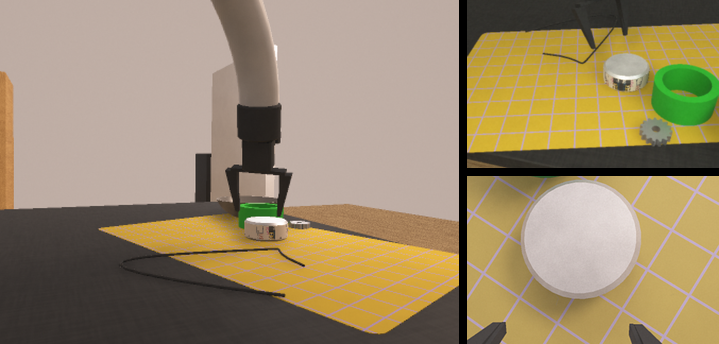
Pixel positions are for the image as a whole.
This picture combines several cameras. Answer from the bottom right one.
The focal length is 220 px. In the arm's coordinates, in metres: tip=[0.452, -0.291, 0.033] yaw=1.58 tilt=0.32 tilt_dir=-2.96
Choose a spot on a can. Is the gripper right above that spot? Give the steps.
Can: at (580, 239)
Going straight down, the gripper lands at: (576, 313)
Gap right in the image ≈ 0.006 m
Gap up in the image ≈ 0.056 m
Image right, in the arm's axes = (cos(yaw), sin(yaw)) = (cos(1.58), sin(1.58)) = (-0.009, 1.000)
Image up, in the arm's axes = (-sin(yaw), cos(yaw)) = (-1.000, -0.009)
Move = gap right × image right + gap up × image up = 0.006 × (-0.009, 1.000) + 0.056 × (-1.000, -0.009) = (-0.056, 0.005) m
Target = tip + move = (0.452, -0.291) + (-0.056, 0.005) = (0.396, -0.286) m
Length of the move = √((-0.056)² + 0.005²) = 0.056 m
Lined up (within 0.02 m)? 0.056 ≥ 0.02, so no
